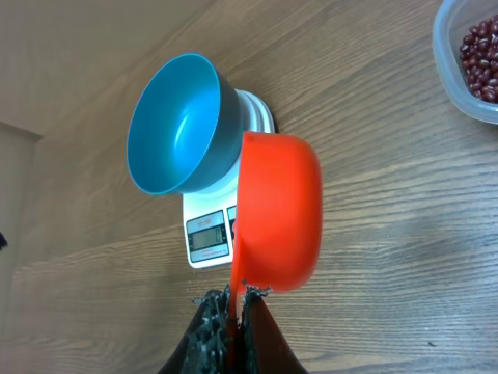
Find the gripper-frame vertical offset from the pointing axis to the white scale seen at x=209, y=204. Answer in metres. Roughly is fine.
Down by 0.13 metres
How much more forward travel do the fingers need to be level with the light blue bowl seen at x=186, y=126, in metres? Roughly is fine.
0.38 metres
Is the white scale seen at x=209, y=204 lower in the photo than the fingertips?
No
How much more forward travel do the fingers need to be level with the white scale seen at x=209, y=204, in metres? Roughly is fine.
0.31 metres
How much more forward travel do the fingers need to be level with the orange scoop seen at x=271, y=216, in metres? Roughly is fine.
0.01 metres
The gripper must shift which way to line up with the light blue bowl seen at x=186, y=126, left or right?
Left
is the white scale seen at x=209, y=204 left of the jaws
Yes
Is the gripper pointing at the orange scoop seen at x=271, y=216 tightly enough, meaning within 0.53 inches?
No
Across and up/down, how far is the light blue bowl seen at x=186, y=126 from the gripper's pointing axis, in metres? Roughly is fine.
Left by 0.08 metres and down by 0.05 metres
